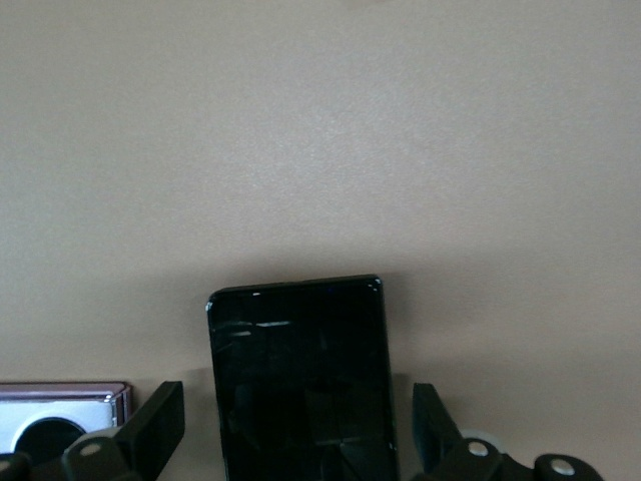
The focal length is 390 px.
> To pan the camera from the long black phone at pixel column 301, row 376 toward the lilac phone at pixel column 55, row 415, which way should it turn, left or right?
1: left
2: right
1
> Sliding the lilac phone at pixel column 55, row 415 straight sideways out of the frame, which way is the shorter trip, right or left?
1: left
2: right
1
